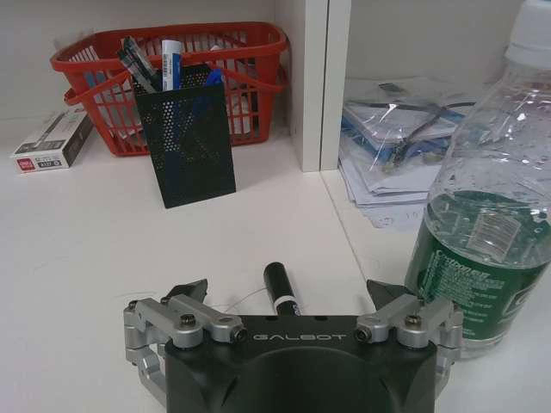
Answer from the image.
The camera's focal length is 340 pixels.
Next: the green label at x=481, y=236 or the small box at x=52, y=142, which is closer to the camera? The green label.
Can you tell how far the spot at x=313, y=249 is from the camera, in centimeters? About 27.1 cm.
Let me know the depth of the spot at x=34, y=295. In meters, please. About 0.245 m.
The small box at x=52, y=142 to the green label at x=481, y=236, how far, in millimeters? About 446 mm.
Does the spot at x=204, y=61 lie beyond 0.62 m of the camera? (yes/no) No.
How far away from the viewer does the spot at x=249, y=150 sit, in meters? About 0.413 m.
